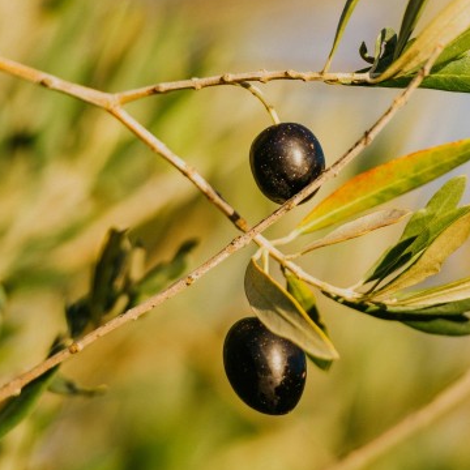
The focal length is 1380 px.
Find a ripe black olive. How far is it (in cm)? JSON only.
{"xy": [264, 367], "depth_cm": 26.0}
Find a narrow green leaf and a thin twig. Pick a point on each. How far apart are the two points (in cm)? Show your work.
Narrow green leaf: pixel (391, 182), depth: about 26.0 cm
Thin twig: pixel (242, 78), depth: about 24.1 cm
Difference in the image plane: about 3.3 cm
Depth difference = 26.0 - 24.1 = 1.9 cm
Total distance = sqrt(difference in the image plane^2 + depth difference^2) = sqrt(3.3^2 + 1.9^2) = 3.8 cm
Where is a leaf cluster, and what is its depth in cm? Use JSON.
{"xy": [445, 33], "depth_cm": 24.3}
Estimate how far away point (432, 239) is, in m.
0.250
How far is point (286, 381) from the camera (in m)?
0.261
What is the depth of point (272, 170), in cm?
25.8
